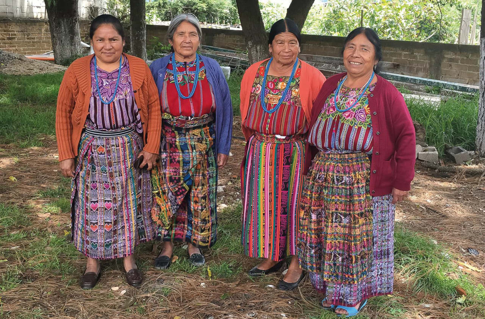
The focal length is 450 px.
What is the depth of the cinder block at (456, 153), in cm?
557.4
